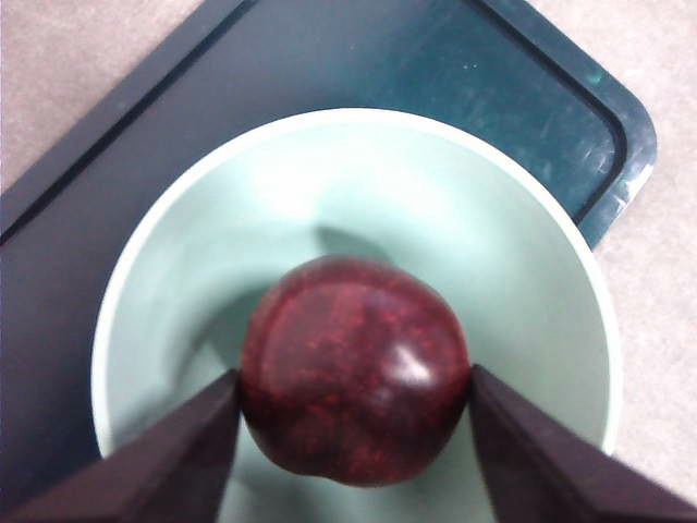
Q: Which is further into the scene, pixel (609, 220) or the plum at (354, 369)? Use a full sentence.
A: Between pixel (609, 220) and the plum at (354, 369), the one lying at greater depth is pixel (609, 220).
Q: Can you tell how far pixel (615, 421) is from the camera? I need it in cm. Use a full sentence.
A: Pixel (615, 421) has a depth from the camera of 11.6 centimeters.
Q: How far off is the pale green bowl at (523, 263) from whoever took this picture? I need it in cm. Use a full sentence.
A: The distance from the camera to the pale green bowl at (523, 263) is 13.3 centimeters.
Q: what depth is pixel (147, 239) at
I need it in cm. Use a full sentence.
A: The camera's distance to pixel (147, 239) comes out to 11.5 centimeters.
